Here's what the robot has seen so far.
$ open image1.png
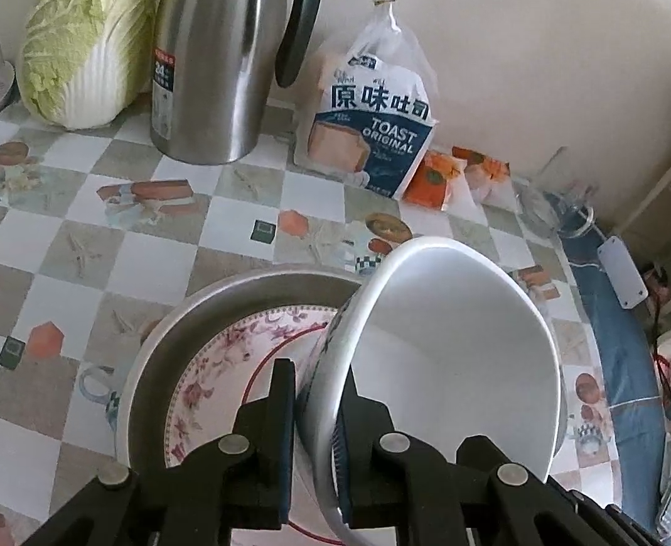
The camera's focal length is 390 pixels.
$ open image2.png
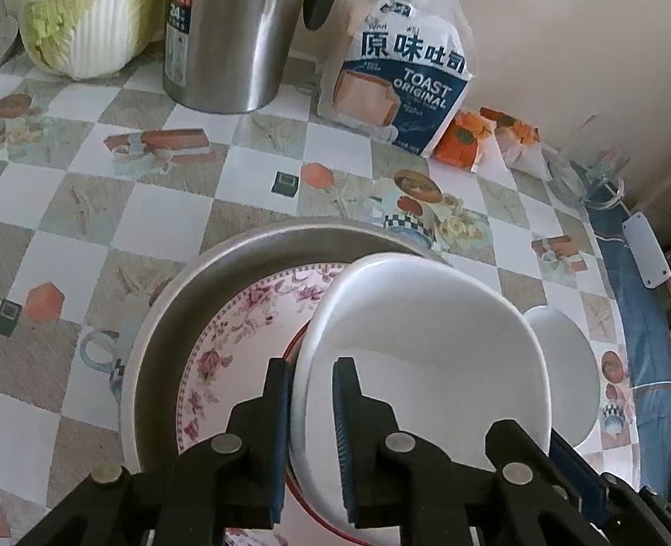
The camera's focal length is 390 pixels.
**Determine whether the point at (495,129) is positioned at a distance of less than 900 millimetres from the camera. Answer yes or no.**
yes

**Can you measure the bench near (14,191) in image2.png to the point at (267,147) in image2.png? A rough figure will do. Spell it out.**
two hundred thirty-two millimetres

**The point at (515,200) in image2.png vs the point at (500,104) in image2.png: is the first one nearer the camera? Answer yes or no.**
yes

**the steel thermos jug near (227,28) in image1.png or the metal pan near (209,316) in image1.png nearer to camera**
the metal pan

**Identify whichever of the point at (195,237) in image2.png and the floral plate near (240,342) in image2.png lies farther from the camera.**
the point at (195,237) in image2.png

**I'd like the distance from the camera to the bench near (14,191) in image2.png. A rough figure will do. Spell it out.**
two hundred thirty millimetres

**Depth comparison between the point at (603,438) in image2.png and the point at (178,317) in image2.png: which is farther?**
the point at (603,438) in image2.png

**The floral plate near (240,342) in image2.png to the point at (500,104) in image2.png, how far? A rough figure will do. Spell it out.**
four hundred ninety-nine millimetres

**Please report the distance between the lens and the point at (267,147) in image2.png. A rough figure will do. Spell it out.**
three hundred thirty-four millimetres

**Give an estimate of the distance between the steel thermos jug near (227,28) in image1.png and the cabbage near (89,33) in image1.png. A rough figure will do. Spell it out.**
one hundred thirty millimetres

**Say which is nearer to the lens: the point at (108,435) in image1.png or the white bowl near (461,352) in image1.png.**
the white bowl near (461,352) in image1.png

